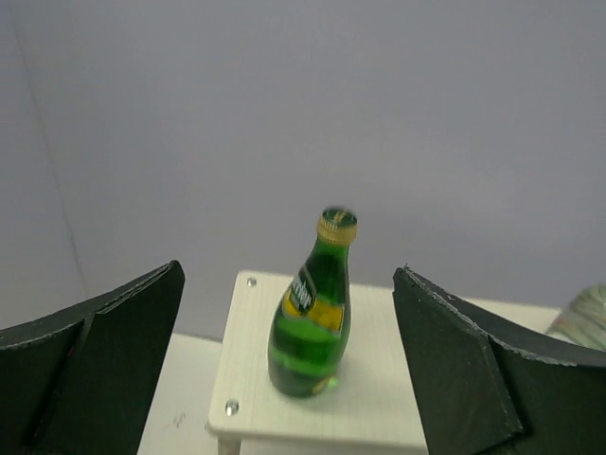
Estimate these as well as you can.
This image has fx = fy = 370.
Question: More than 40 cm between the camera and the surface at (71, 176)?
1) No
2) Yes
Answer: 2) Yes

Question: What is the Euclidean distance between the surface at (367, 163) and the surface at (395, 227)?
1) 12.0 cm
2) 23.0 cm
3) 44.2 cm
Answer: 1) 12.0 cm

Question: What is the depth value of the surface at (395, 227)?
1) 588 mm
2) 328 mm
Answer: 1) 588 mm

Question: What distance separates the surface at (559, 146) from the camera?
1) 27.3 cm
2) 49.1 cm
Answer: 2) 49.1 cm

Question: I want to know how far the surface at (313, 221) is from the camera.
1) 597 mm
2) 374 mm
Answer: 1) 597 mm

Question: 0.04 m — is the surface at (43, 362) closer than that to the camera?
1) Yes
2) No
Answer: 2) No

